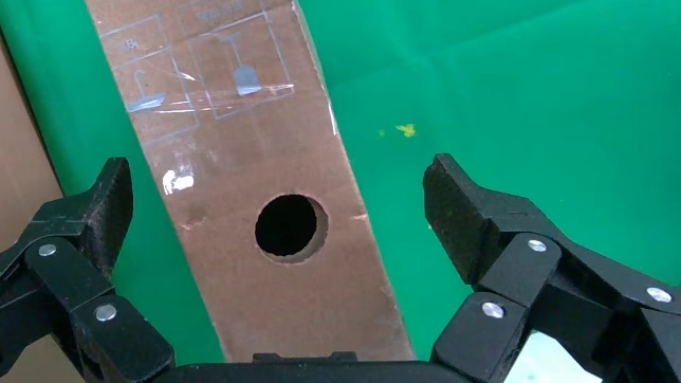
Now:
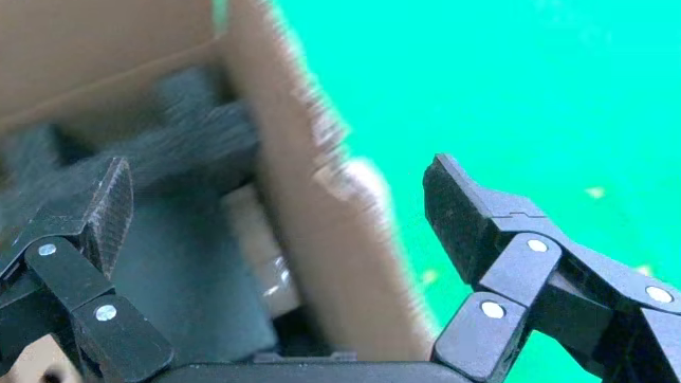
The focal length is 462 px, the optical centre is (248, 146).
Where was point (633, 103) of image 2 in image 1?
[485, 20]
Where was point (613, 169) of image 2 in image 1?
[436, 102]
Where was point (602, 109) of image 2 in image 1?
[441, 26]
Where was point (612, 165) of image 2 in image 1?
[436, 97]
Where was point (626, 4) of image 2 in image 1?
out of view
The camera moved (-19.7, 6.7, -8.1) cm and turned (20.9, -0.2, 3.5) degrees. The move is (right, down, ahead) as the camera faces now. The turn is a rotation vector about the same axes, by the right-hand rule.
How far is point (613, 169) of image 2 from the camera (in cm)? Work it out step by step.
Same point in image 1: (436, 102)
Lens distortion: small
Corrected for the turn = (436, 102) rotated by (-20.9, 0.2, -3.5) degrees = (445, 262)
Shift in x = 445 − 613 = -168 px
Pixels from centre = 445 − 248 = 197 px
Depth = (focal length × move right − pixels from centre × move ahead) / shift = (462 × (-19.7) − 197 × (-8.1)) / (-168) = (-9101.4 − (-1595.7)) / (-168) = -7505.7 / (-168) = 44.7 cm
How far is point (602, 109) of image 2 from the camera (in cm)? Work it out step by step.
Same point in image 1: (441, 26)
Lens distortion: small
Corrected for the turn = (441, 26) rotated by (-20.9, 0.2, -3.5) degrees = (435, 186)
Shift in x = 435 − 602 = -167 px
Pixels from centre = 435 − 248 = 187 px
Depth = (focal length × move right − pixels from centre × move ahead) / shift = (462 × (-19.7) − 187 × (-8.1)) / (-167) = (-9101.4 − (-1514.7)) / (-167) = -7586.7 / (-167) = 45.4 cm
